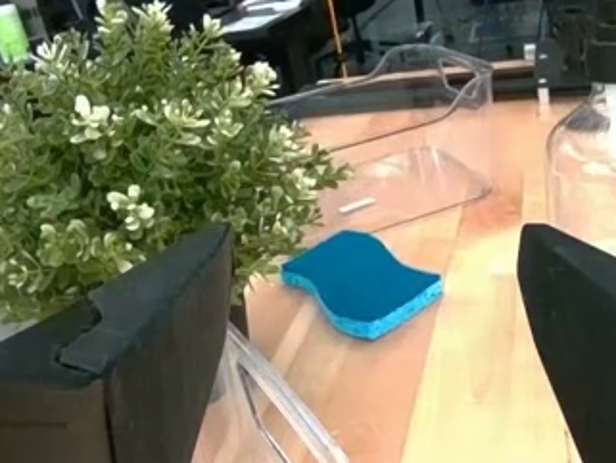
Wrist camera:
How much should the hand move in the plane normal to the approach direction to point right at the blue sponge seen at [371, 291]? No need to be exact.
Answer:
It's 2 cm right and 18 cm down in the gripper's frame.
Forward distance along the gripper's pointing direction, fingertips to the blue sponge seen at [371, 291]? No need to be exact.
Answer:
25 cm more.
